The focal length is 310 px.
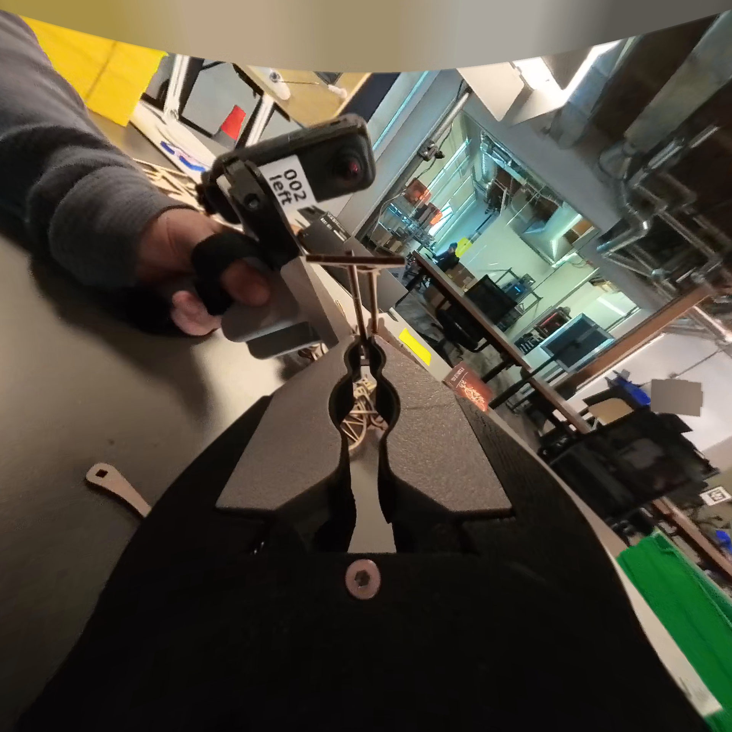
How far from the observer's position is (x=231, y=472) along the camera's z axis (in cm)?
7.2

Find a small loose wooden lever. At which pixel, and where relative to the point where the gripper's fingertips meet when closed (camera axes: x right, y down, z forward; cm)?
[114,489], offset (-10.4, 6.5, -2.6)

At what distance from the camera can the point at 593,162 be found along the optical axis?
3998 millimetres

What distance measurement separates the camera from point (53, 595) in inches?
3.92

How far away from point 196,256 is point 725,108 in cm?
460.3

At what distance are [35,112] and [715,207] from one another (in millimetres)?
5396

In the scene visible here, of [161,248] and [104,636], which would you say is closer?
[104,636]

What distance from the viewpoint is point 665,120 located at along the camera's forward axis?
8.858 ft

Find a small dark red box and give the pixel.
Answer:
(469, 390)

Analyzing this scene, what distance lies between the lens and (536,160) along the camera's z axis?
4199 millimetres

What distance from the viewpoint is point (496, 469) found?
0.073 m

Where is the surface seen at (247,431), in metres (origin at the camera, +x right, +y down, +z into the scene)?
(-0.032, 0.018, 0.083)

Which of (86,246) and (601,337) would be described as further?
(601,337)

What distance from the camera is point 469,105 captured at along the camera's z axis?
14.597ft

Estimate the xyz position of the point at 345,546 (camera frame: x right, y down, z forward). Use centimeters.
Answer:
(-1.2, 10.9, 18.5)

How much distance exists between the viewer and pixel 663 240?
14.254 feet

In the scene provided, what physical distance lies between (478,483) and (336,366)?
60mm

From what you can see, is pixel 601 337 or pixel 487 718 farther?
pixel 601 337

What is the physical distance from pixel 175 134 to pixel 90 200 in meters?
0.475
